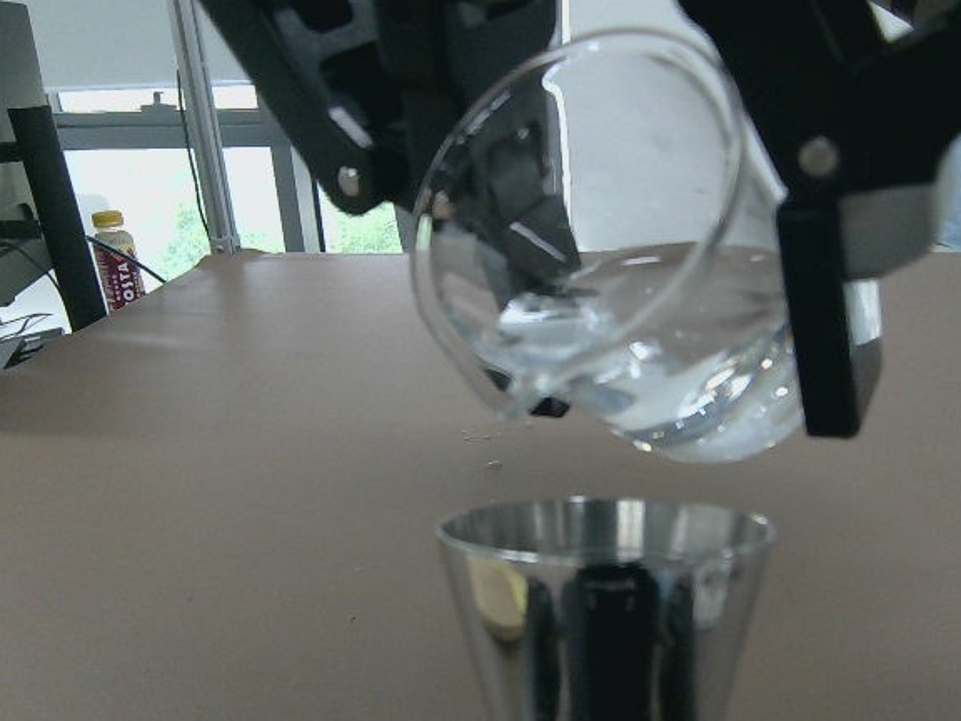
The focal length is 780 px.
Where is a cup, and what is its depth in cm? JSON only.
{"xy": [604, 611], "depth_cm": 9.1}
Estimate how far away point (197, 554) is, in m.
0.464
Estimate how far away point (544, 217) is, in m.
0.173
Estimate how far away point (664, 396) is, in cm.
17.2
